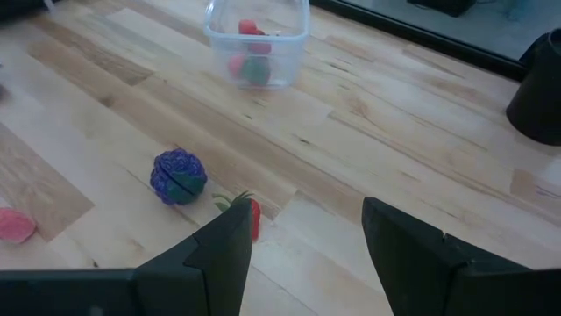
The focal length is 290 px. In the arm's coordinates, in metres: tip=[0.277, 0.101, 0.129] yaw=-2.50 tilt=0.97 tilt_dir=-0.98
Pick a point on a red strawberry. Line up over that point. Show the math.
Red strawberry: pixel (246, 25)
Spot straight below the gripper: (279, 289)
Error right in the image: about -0.053 m
Error up in the image: about 0.367 m
Image right, in the arm's axes = (cos(yaw), sin(yaw)) = (cos(-2.50), sin(-2.50)) = (-0.801, -0.598)
Image up, in the arm's axes = (-sin(yaw), cos(yaw)) = (0.598, -0.801)
Move = error right * image right + error up * image up = -0.053 * (-0.801, -0.598) + 0.367 * (0.598, -0.801) = (0.262, -0.262) m
New position = tip + move = (0.277, 0.101) + (0.262, -0.262) = (0.539, -0.161) m
Length of the move = sqrt(0.262^2 + (-0.262)^2) = 0.371 m
Already lined up (within 0.02 m)? 0.371 >= 0.02, so no
